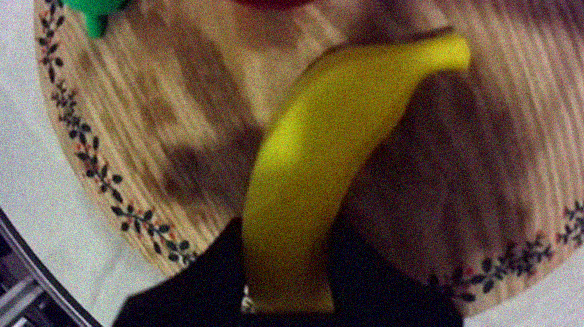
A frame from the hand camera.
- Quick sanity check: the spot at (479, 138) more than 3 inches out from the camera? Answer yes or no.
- yes
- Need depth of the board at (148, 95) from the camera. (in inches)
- about 5.5 inches
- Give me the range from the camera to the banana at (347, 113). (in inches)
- about 4.0 inches
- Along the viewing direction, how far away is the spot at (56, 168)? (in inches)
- about 7.2 inches
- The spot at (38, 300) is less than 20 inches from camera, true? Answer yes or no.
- yes
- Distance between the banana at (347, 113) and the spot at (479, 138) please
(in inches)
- about 2.0 inches
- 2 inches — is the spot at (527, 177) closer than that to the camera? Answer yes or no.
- no
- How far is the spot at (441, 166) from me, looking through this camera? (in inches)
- about 4.6 inches
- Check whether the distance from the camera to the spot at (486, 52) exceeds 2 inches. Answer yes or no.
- yes
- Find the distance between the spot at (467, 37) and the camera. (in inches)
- about 3.9 inches
